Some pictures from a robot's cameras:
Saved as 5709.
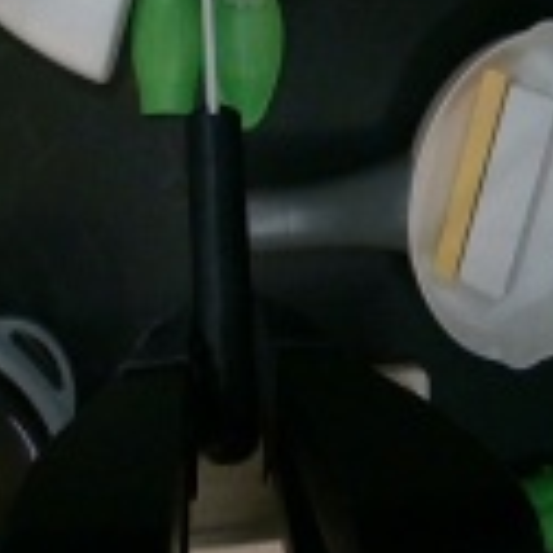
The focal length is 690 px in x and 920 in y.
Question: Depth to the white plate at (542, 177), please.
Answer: 32.5 cm

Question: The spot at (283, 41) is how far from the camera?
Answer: 31.9 cm

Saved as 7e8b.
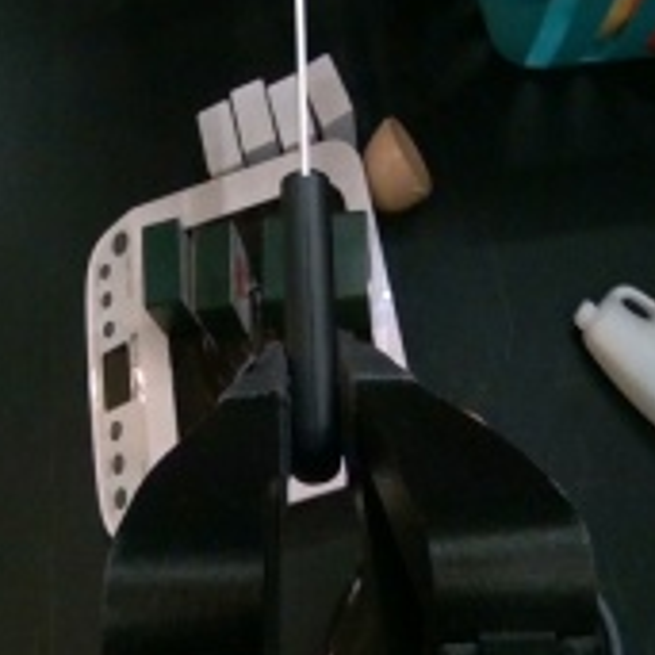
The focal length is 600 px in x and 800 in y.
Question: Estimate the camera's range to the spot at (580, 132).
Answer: 38.8 cm

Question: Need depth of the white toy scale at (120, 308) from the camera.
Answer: 35.2 cm

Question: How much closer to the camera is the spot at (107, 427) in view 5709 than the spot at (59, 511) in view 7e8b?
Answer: 25.3 cm

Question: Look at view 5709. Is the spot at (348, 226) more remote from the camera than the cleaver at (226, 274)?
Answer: yes

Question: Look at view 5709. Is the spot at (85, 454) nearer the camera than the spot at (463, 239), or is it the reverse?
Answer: the spot at (85, 454)

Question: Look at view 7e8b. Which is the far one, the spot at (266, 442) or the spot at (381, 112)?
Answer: the spot at (381, 112)

